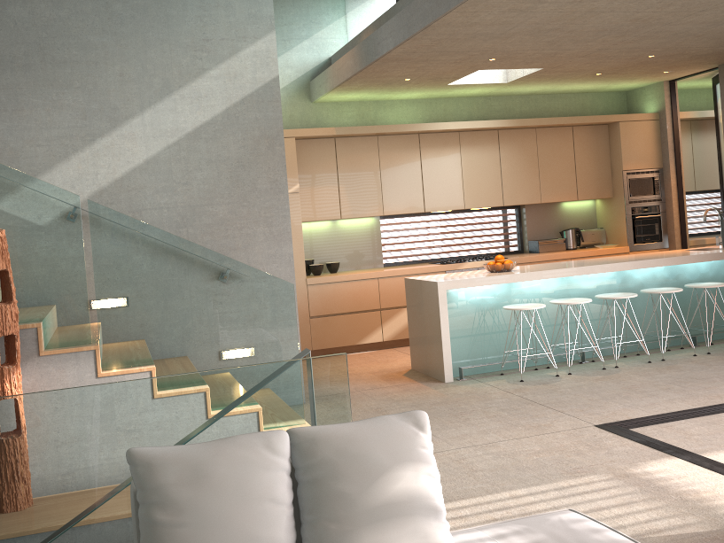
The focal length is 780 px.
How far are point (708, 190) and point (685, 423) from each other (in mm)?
6235

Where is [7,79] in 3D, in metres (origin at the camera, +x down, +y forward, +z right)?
(-1.47, 5.81, -2.71)

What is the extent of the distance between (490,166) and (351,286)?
7.74ft

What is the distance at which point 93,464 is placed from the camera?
2.83 metres

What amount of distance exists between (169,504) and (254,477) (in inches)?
10.0

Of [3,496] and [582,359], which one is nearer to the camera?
[3,496]

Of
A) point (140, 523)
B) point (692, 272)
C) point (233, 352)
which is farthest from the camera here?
point (692, 272)

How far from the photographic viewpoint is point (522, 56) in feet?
24.7

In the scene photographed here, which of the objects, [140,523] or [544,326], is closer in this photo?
[140,523]

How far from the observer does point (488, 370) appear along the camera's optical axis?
736 centimetres

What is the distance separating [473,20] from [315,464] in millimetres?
4434

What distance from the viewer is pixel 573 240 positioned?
1019 centimetres

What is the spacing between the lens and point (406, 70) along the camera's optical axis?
7725mm

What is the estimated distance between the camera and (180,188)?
625cm

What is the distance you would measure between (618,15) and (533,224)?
4.33 meters

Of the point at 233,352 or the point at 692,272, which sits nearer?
the point at 233,352

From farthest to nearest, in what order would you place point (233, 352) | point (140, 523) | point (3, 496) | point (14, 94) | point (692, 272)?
point (692, 272), point (14, 94), point (233, 352), point (3, 496), point (140, 523)

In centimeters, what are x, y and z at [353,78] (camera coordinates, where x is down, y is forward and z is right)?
(-197, 791, -9)

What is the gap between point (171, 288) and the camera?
4965mm

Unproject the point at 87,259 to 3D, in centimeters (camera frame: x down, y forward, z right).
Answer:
(-9, 605, -215)

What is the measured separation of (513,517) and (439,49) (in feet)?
14.2

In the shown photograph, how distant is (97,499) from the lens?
9.32 feet

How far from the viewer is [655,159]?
33.1 feet
